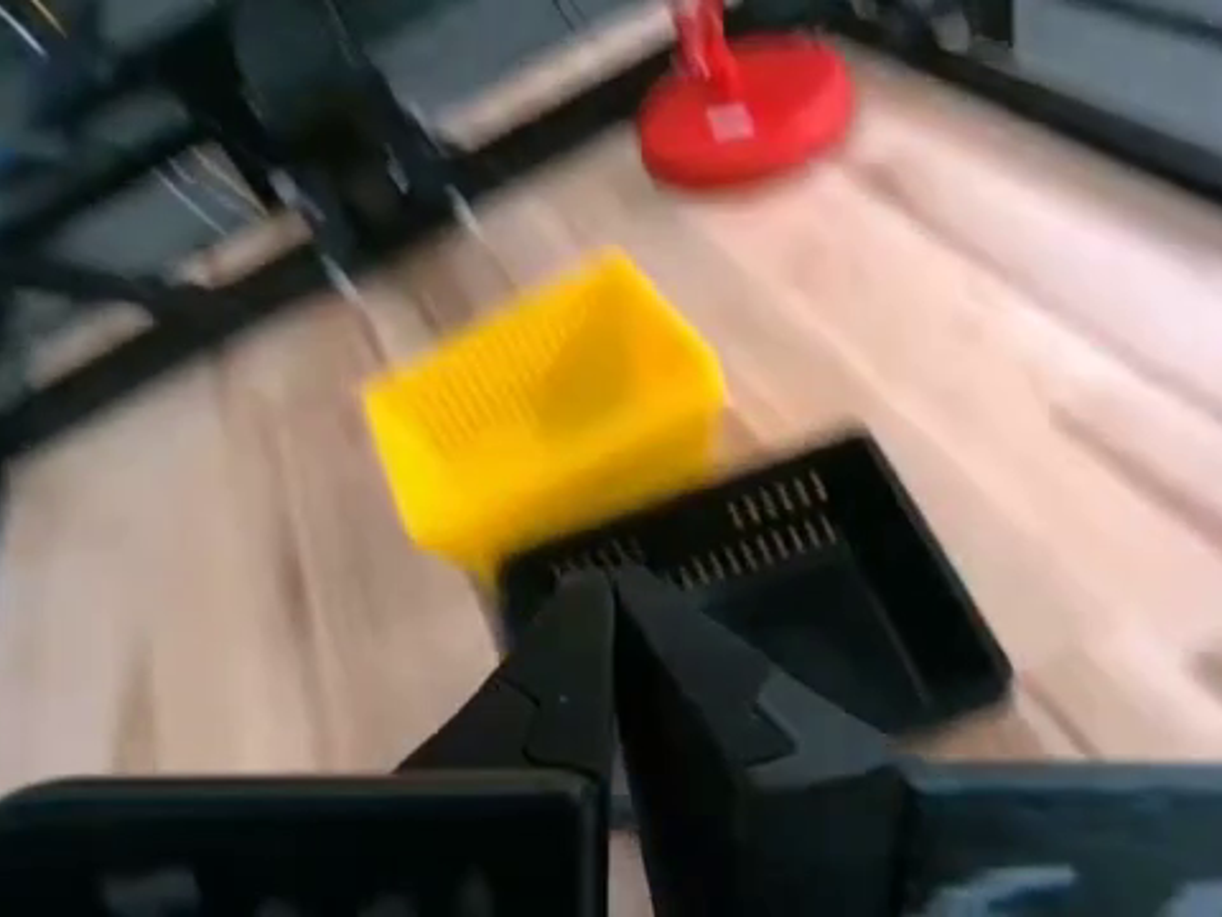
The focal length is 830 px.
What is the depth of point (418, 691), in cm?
38.8
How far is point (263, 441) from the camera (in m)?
0.56
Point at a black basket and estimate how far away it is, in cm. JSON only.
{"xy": [775, 574], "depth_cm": 35.1}
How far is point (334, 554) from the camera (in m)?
0.47
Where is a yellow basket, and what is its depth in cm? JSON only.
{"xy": [558, 406], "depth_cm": 44.9}
